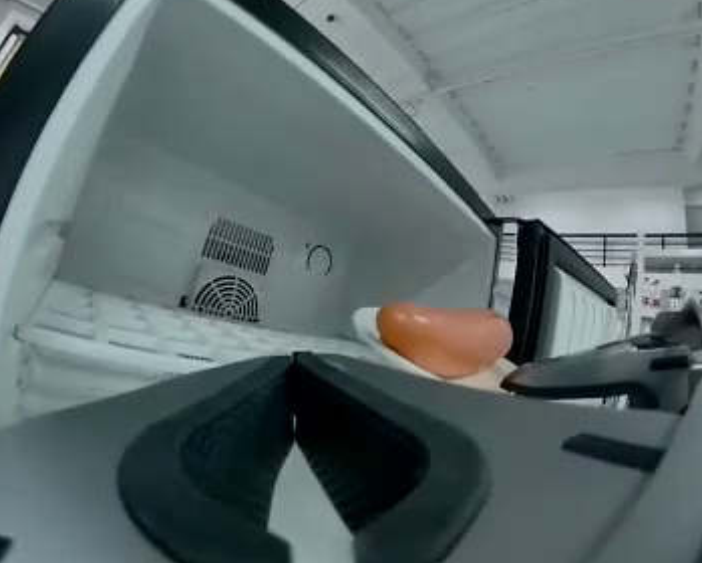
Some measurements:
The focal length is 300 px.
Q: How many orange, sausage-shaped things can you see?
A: There is one orange, sausage-shaped thing.
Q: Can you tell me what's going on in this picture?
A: A dark gripper is in front of an open, white-lined fridge or freezer compartment, with a shiny orange sausage-like item on something pale nearby.
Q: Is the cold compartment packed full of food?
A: No, the compartment looks mostly empty.
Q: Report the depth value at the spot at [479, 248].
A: 12.4in
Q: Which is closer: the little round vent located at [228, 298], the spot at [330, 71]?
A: the spot at [330, 71]
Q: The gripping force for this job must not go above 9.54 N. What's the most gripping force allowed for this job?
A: 9.54 N
